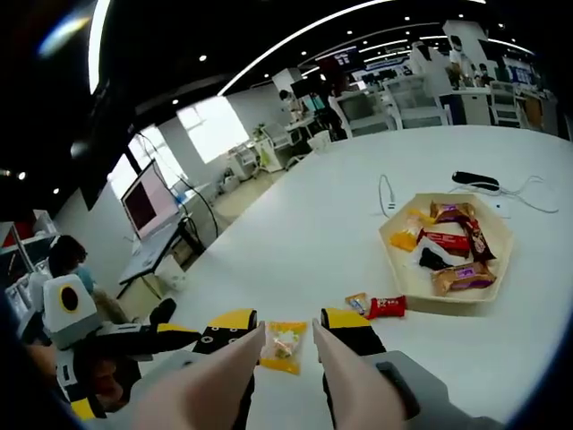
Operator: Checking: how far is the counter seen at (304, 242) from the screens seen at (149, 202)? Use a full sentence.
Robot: The direct distance between the counter seen at (304, 242) and the screens seen at (149, 202) works out to 624 millimetres.
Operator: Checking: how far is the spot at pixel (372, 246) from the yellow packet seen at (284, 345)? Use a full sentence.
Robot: The direct distance between the spot at pixel (372, 246) and the yellow packet seen at (284, 345) works out to 197 millimetres.
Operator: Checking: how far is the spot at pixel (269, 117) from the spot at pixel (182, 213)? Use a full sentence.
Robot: The direct distance between the spot at pixel (269, 117) and the spot at pixel (182, 213) works out to 5958 millimetres.
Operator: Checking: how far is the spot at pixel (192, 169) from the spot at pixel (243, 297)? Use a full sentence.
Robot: The direct distance between the spot at pixel (192, 169) and the spot at pixel (243, 297) works out to 4820 millimetres.
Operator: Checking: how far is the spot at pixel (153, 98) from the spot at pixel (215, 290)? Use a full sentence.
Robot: The direct distance between the spot at pixel (153, 98) and the spot at pixel (215, 290) works out to 4028 millimetres.
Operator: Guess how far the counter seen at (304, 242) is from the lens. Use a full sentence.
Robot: The estimated depth of the counter seen at (304, 242) from the camera is 373 millimetres.
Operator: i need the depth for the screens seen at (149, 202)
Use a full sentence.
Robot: Measured from the camera, the screens seen at (149, 202) are 589 millimetres away.
